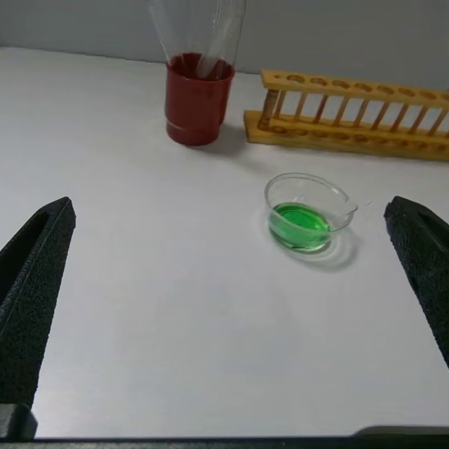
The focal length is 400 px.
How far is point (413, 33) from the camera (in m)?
0.65
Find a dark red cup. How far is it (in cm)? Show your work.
Position in the image: (197, 95)
Endpoints: (166, 93), (226, 107)
Apparent size = √((226 − 166)² + (107 − 93)²) = 62 px
True size ≈ 7.3 cm
Distance = focal length × true size ÷ apparent size = 400 × 7.3 ÷ 62 = 47.1 cm
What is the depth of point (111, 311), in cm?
32.2
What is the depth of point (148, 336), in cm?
31.0
